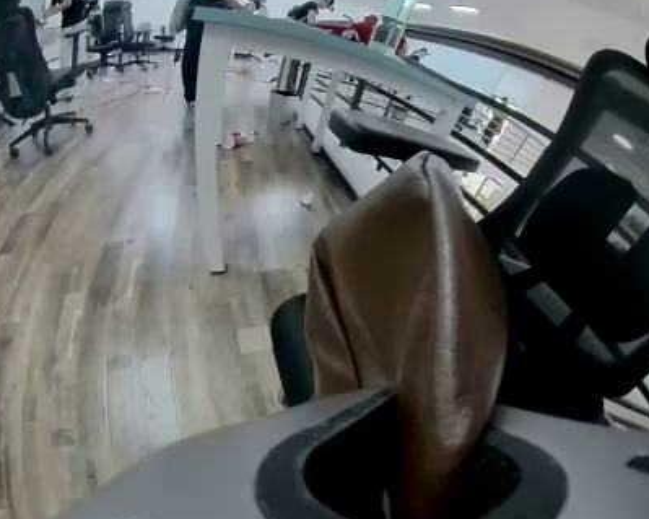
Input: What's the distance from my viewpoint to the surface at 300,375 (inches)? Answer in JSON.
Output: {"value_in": 10.1}
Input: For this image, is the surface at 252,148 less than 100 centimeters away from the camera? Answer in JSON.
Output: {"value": false}
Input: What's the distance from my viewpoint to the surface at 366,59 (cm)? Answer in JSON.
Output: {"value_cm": 47.9}
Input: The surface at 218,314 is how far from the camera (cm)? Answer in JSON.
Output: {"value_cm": 75.7}
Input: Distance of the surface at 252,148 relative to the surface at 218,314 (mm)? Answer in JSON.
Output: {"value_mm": 1257}
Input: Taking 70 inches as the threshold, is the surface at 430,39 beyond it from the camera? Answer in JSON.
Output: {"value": false}
